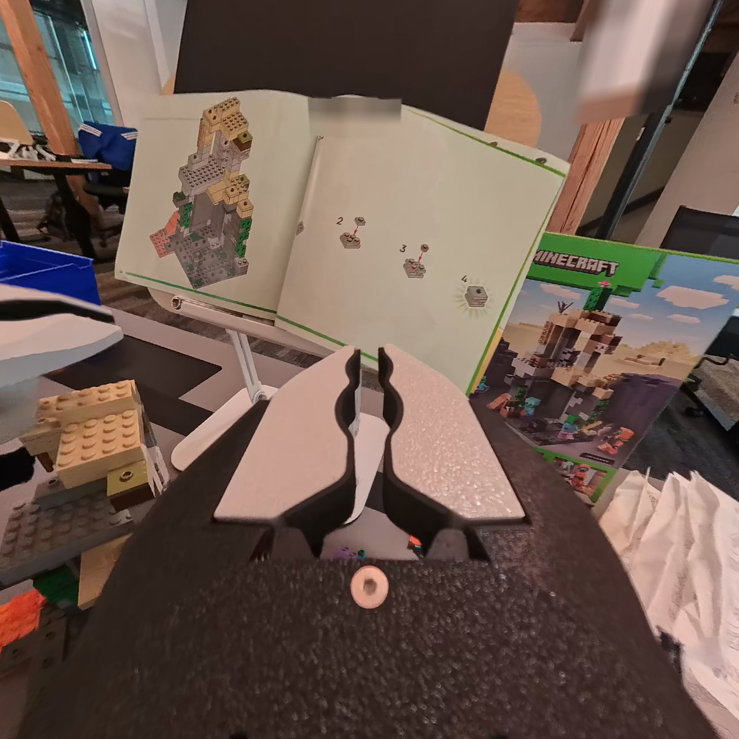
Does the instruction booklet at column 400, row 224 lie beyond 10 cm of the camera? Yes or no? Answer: Yes.
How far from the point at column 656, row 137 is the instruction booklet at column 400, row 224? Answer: 117.3 cm.
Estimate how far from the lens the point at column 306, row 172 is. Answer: 25.4 cm.
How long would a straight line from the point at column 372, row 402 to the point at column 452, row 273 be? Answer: 28.2 cm.
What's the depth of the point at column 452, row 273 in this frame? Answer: 22.0 cm.
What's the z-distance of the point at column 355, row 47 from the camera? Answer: 23.6 cm.
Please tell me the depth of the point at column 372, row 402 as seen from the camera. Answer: 47.0 cm.
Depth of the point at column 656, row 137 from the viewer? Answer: 87.9 cm.
